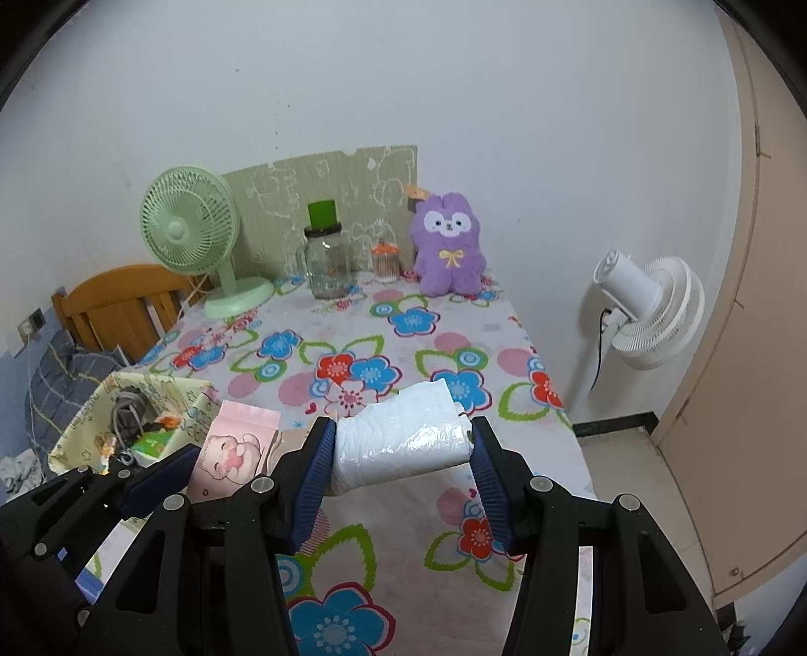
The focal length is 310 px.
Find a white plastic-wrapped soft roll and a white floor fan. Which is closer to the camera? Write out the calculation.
White plastic-wrapped soft roll: at (400, 444), depth ~ 10.8 cm
White floor fan: at (650, 308), depth ~ 51.6 cm
Compare the depths: 10.8 < 51.6
Closer: white plastic-wrapped soft roll
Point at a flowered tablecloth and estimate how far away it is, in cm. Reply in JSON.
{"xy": [403, 323], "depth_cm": 50.7}
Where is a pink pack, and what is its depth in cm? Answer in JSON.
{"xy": [236, 444], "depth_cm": 13.3}
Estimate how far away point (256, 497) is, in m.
0.07
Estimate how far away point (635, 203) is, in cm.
57.1
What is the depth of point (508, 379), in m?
0.38
